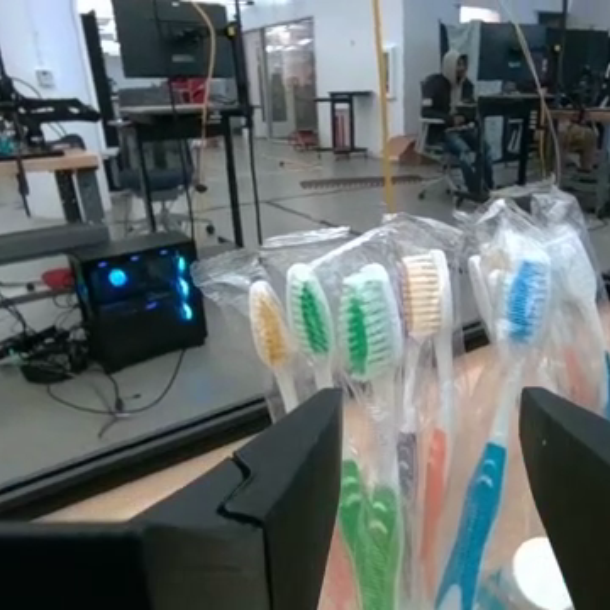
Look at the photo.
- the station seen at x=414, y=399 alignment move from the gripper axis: right: 0.2 centimeters, down: 3.2 centimeters
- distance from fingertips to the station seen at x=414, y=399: 6.8 centimeters
